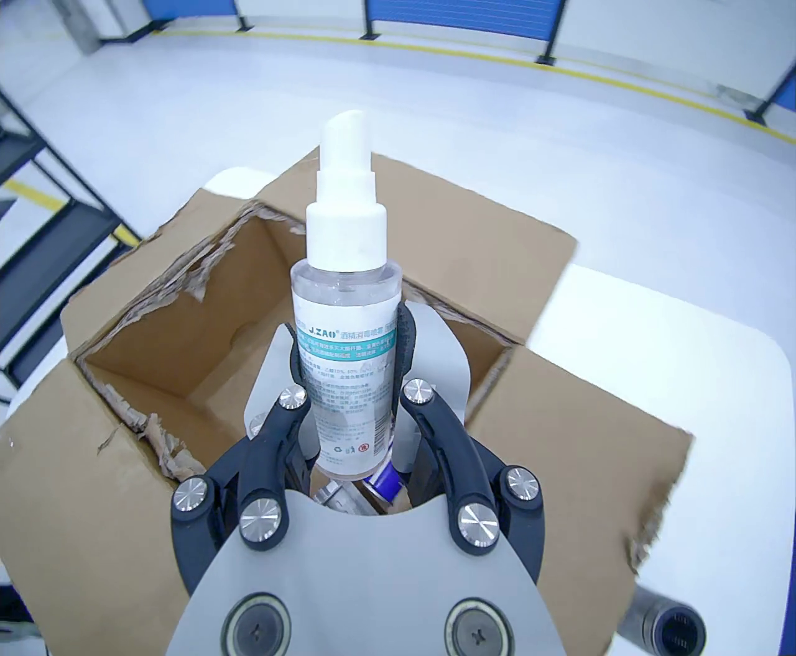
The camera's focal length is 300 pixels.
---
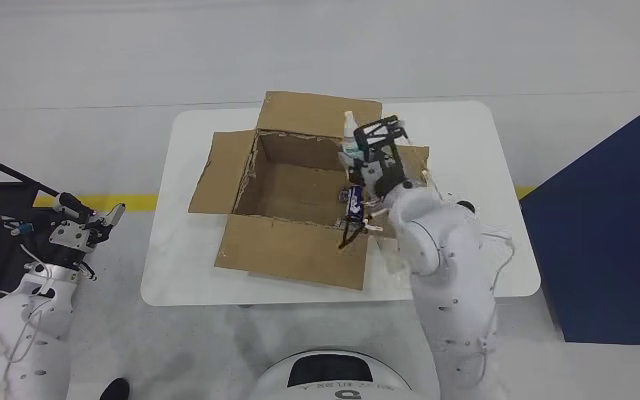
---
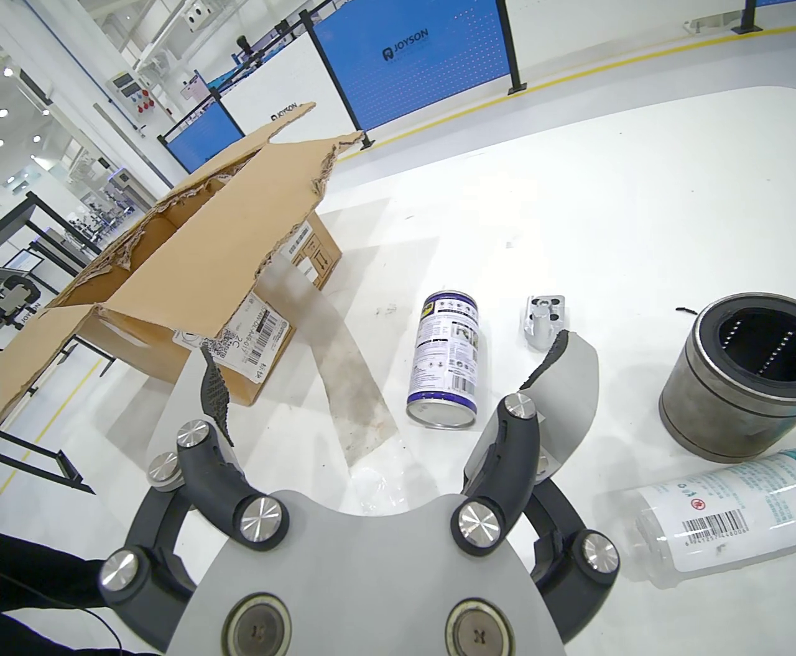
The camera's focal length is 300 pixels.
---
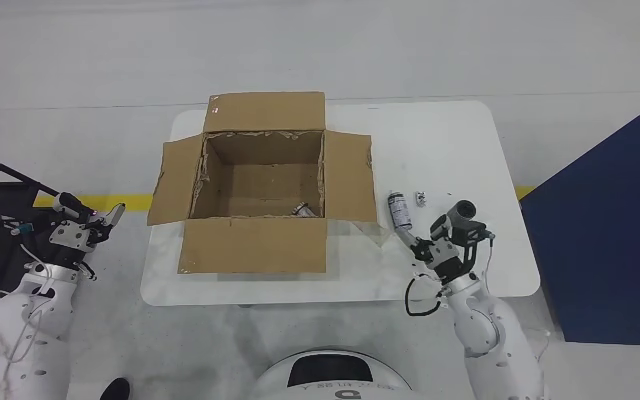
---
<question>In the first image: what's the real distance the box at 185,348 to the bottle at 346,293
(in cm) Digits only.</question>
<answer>33.9</answer>
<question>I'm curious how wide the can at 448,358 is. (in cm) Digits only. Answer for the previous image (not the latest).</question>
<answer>4.4</answer>
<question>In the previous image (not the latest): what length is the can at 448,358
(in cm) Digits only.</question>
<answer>10.1</answer>
